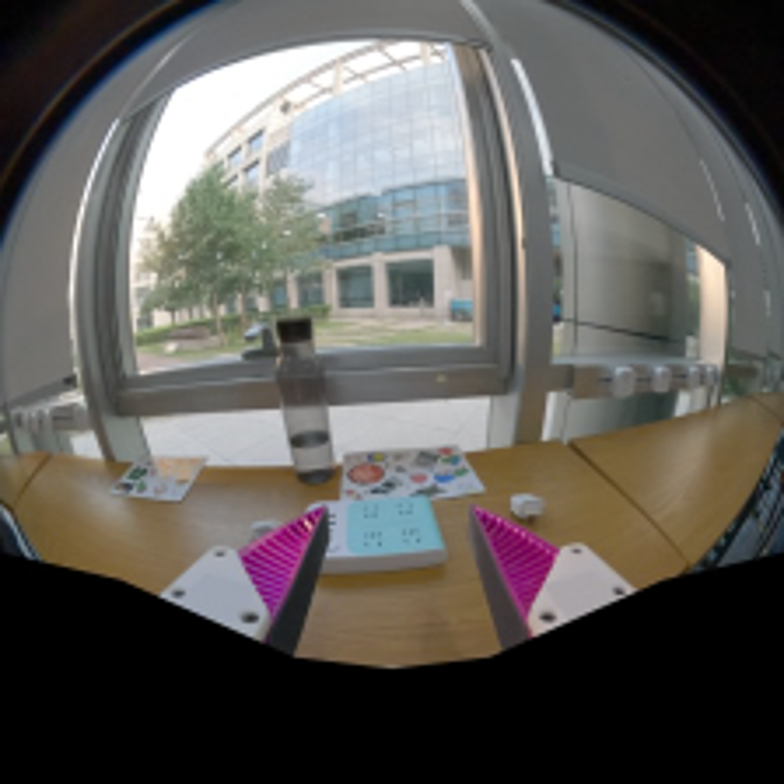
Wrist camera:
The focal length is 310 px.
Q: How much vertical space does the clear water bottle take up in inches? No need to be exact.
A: 10 in
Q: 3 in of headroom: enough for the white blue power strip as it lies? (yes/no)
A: yes
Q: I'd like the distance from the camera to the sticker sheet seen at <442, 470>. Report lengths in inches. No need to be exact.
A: 19 in
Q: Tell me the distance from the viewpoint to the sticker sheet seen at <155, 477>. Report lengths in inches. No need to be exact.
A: 17 in
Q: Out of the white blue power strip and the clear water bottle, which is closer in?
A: the white blue power strip
